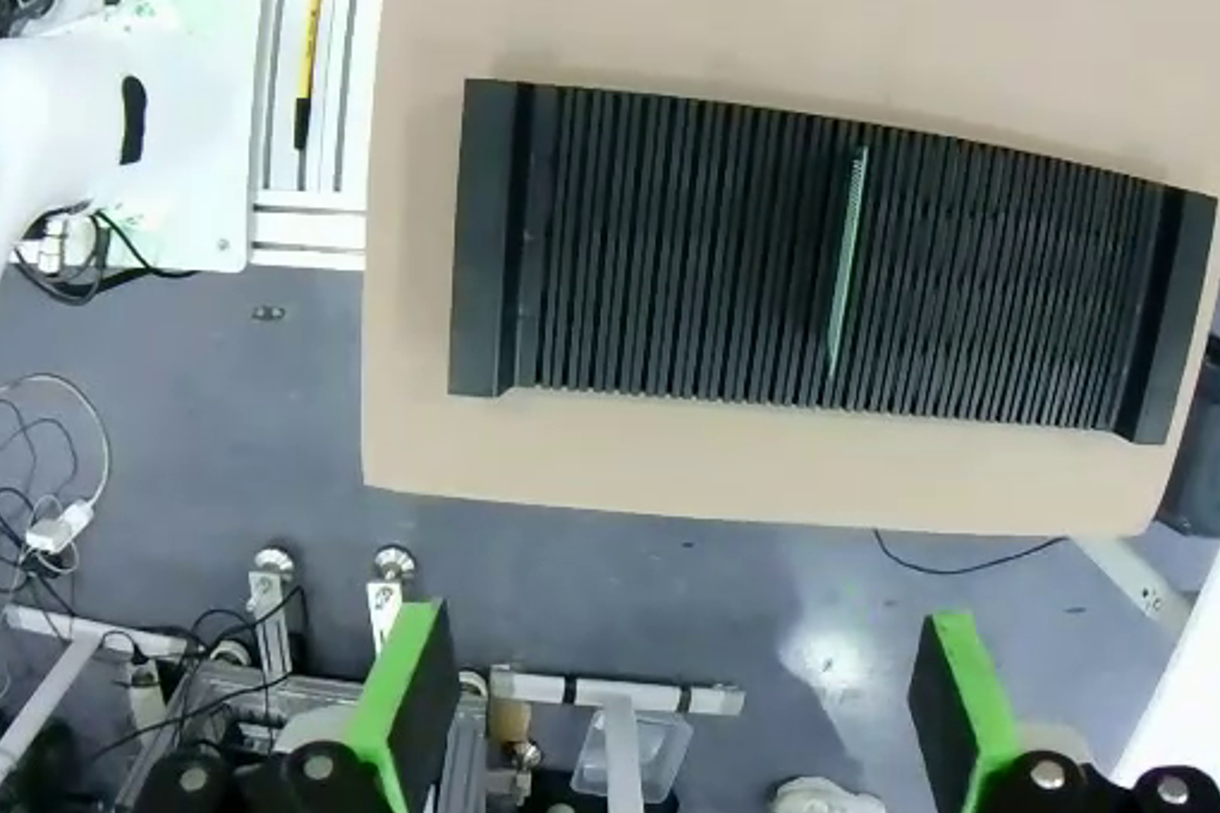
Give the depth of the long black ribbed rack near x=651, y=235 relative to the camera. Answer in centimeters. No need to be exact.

49 centimetres.

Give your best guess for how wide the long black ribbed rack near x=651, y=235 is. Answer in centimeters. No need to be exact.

18 centimetres.

